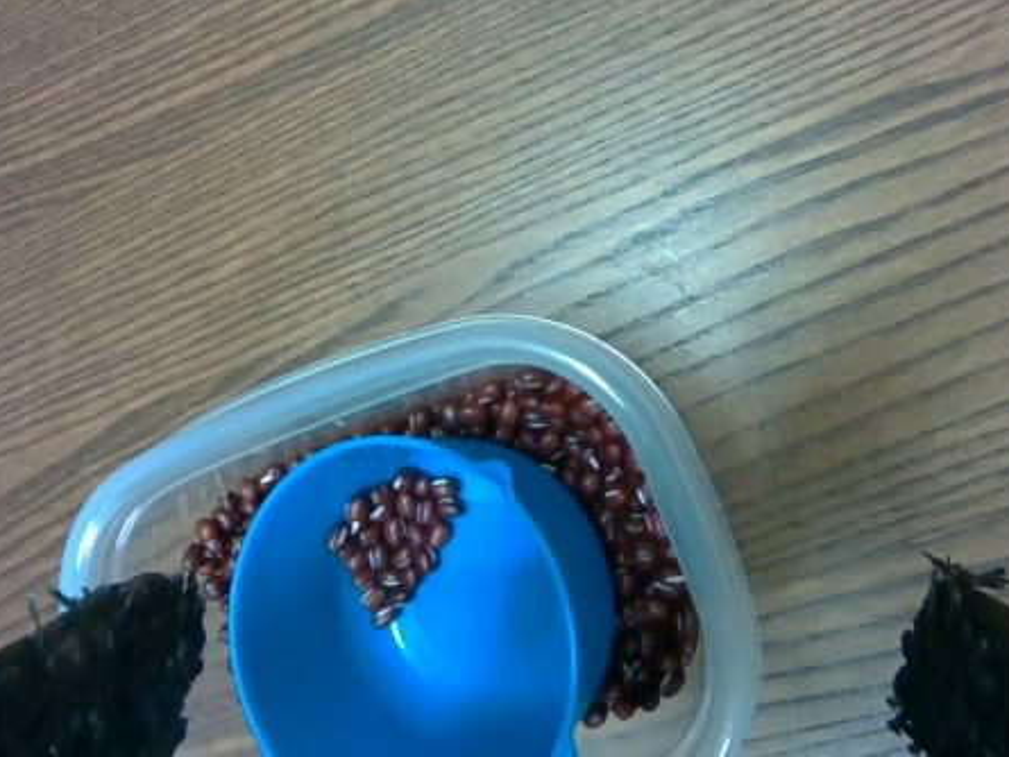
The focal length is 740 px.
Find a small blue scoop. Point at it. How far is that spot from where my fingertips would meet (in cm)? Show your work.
Where the fingertips would meet: at (561, 616), depth ≈ 9.5 cm
Small blue scoop: at (490, 656), depth ≈ 19.6 cm
Forward = object depth − fingertip depth = 19.6 − 9.5 = 10.1 cm
Right of the fingertips ≈ -1.9 cm
Down from the fingertips ≈ 4.8 cm
Straight-line distance = √(forward² + right² + down²) = √(10.1² + (-1.9)² + 4.8²) = 11.3 cm
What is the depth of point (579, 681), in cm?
15.0
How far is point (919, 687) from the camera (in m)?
0.09
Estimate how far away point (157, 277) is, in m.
0.26
